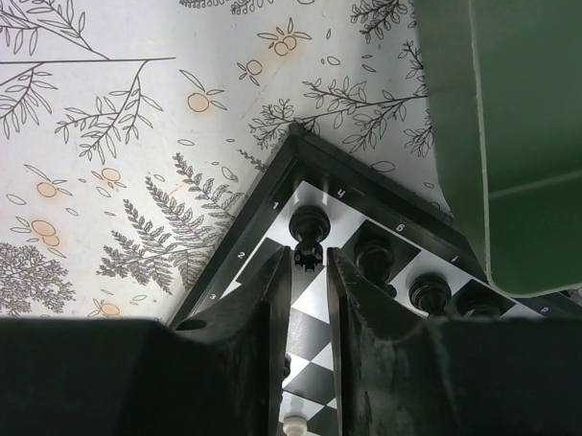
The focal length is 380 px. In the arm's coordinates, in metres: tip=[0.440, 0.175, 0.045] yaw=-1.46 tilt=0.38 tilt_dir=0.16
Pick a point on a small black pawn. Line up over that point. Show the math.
Small black pawn: at (310, 224)
Where the gripper would land: (306, 258)
Offset right in the picture ~ 0.001 m
Offset up in the picture ~ 0.009 m
Picture right, in the arm's axes = (cos(yaw), sin(yaw)) = (cos(-1.46), sin(-1.46)) = (0.111, -0.994)
Picture up, in the arm's axes = (-sin(yaw), cos(yaw)) = (0.994, 0.111)
Move = offset right * picture right + offset up * picture up = 0.001 * (0.111, -0.994) + 0.009 * (0.994, 0.111) = (0.009, 0.000) m
Target = tip + move = (0.440, 0.175) + (0.009, 0.000) = (0.449, 0.175) m
Distance to move = sqrt(0.009**2 + 0.000**2) = 0.009 m
Lined up to begin with (within 0.02 m)? 0.009 < 0.02, so yes
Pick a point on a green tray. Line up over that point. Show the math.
Green tray: at (519, 48)
Where the gripper would land: (306, 258)
Offset right in the picture ~ 0.081 m
Offset up in the picture ~ 0.075 m
Picture right, in the arm's axes = (cos(yaw), sin(yaw)) = (cos(-1.46), sin(-1.46)) = (0.111, -0.994)
Picture up, in the arm's axes = (-sin(yaw), cos(yaw)) = (0.994, 0.111)
Move = offset right * picture right + offset up * picture up = 0.081 * (0.111, -0.994) + 0.075 * (0.994, 0.111) = (0.084, -0.072) m
Target = tip + move = (0.440, 0.175) + (0.084, -0.072) = (0.524, 0.103) m
Distance to move = sqrt(0.084**2 + (-0.072)**2) = 0.111 m
Lined up to begin with (within 0.02 m)? 0.111 >= 0.02, so no
